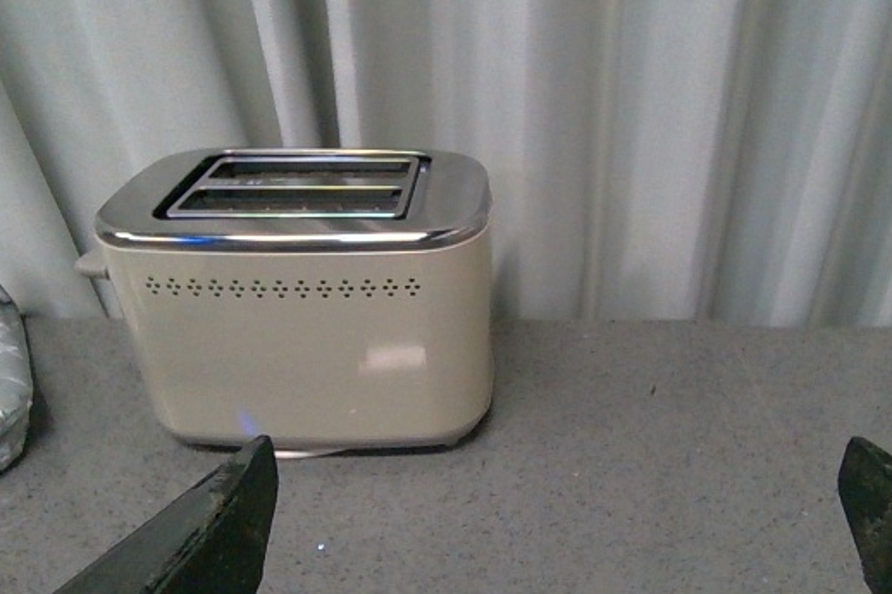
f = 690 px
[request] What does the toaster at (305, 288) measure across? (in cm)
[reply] 23.6 centimetres
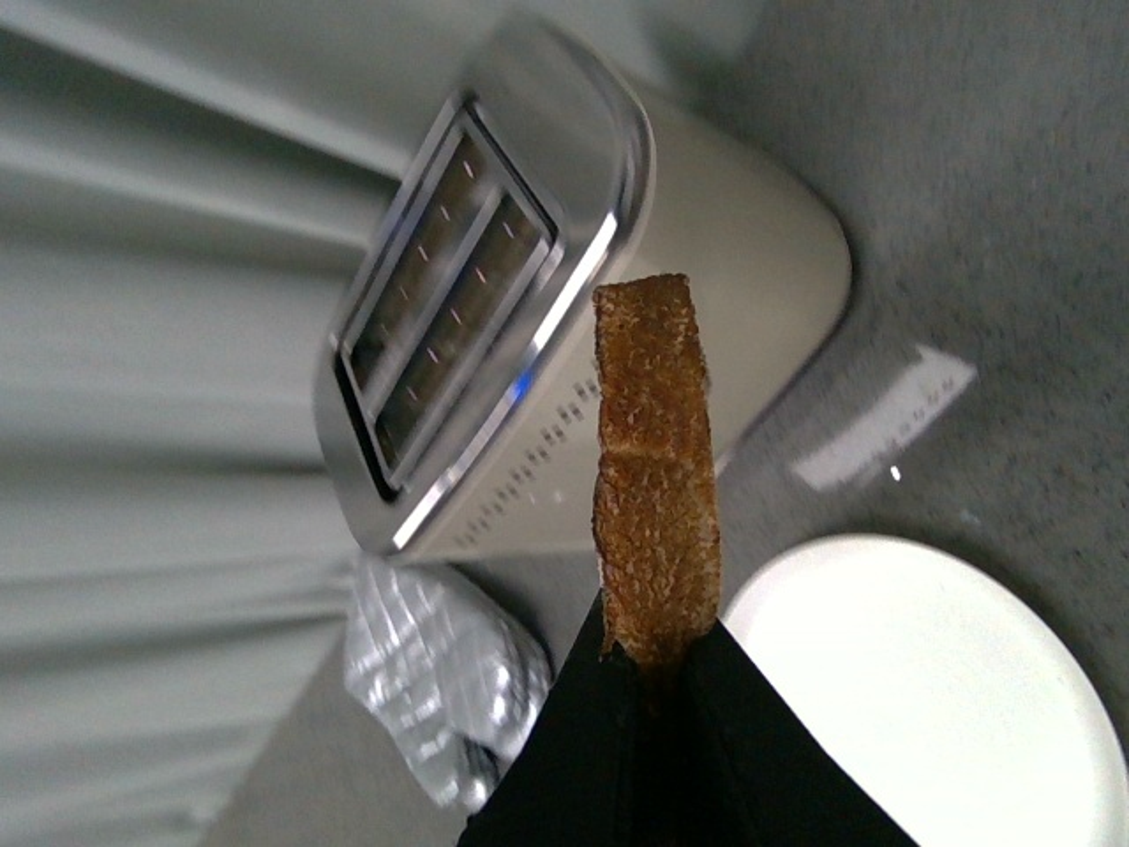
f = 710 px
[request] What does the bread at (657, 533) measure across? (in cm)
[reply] 1.4 centimetres
